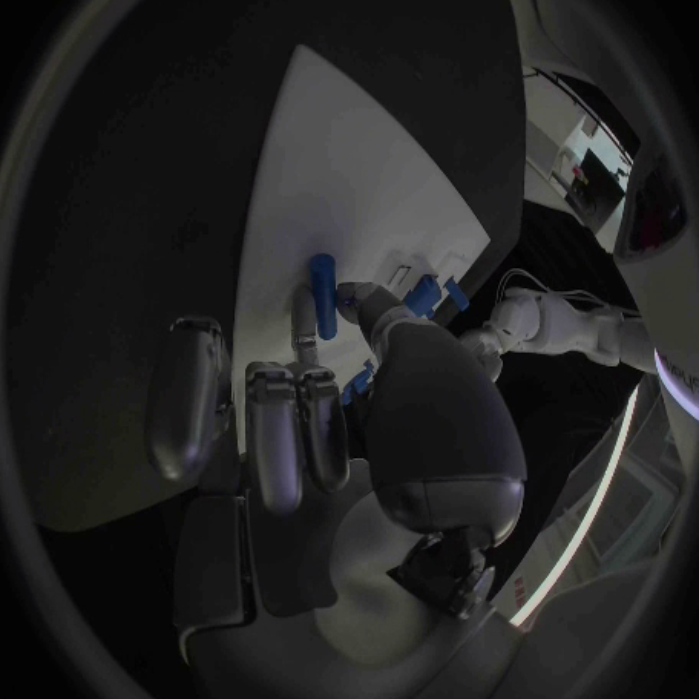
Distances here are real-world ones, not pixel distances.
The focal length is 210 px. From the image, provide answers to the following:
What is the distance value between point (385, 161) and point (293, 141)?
55mm

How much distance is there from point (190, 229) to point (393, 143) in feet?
0.347

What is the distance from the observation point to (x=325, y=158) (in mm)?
78

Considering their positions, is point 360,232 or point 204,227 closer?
point 204,227

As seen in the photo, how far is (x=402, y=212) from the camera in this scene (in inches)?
5.31

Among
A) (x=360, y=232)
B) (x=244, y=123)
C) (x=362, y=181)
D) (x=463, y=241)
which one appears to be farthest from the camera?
(x=463, y=241)

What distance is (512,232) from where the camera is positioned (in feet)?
1.322

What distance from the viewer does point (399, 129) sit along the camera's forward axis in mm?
84

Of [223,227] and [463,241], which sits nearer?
[223,227]

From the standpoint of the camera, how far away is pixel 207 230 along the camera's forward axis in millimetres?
73

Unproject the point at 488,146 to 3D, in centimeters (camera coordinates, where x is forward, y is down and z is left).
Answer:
(12.6, -14.6, -12.6)

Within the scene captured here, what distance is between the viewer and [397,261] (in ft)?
0.590

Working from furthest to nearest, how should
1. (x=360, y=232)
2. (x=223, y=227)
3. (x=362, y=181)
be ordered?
(x=360, y=232), (x=362, y=181), (x=223, y=227)

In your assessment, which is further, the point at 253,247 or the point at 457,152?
the point at 457,152

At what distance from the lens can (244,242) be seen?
8.8 centimetres

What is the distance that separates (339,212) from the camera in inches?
4.16

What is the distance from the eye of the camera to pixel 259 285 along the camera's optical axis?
4.30 inches

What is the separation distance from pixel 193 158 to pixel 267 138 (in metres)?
0.029

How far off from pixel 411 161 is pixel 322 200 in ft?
0.205

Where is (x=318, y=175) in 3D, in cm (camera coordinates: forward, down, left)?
(8.3, -6.5, 1.5)

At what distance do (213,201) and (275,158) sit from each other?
0.029m

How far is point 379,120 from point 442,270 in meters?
0.216

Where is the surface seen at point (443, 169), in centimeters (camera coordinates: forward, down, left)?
(12.4, -10.9, -7.1)
